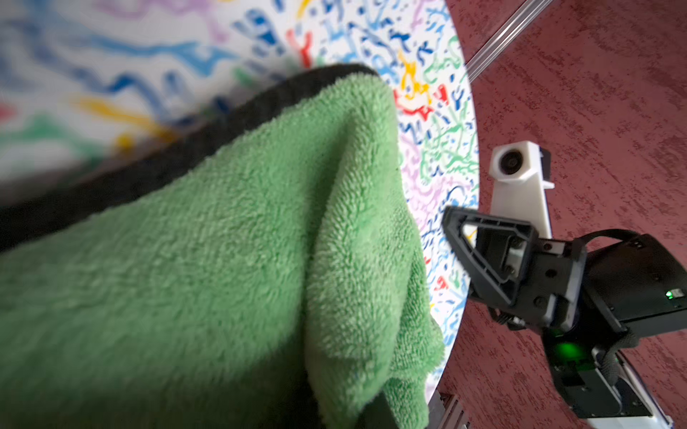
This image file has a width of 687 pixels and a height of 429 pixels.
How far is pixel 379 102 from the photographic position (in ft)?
0.248

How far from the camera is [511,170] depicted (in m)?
0.221

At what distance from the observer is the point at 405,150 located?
136mm

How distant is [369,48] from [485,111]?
72.3 cm

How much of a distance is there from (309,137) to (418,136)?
93 mm

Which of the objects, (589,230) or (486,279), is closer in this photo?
(486,279)

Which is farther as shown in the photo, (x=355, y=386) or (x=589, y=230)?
(x=589, y=230)

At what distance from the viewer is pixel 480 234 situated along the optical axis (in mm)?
207

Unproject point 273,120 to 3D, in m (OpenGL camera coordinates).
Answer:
(-0.018, 0.023, -0.065)

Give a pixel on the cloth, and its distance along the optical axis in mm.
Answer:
(259, 259), 64 mm

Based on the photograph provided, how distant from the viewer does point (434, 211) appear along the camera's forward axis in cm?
16.2

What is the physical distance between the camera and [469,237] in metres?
0.189

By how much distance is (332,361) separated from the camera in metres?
0.061

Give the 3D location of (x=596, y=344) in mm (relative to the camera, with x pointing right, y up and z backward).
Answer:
(237, -115, -222)

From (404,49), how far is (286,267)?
119 millimetres

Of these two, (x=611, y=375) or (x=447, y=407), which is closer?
(x=611, y=375)

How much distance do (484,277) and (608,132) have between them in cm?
63.4

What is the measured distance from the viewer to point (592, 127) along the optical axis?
54.4 cm
